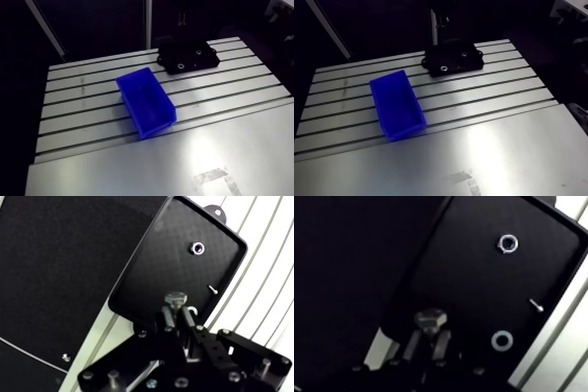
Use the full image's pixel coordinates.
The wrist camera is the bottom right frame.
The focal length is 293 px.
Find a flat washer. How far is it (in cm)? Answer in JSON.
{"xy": [502, 340], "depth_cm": 31.5}
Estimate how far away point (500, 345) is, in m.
0.316
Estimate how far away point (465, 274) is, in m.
0.296
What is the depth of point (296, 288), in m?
1.237
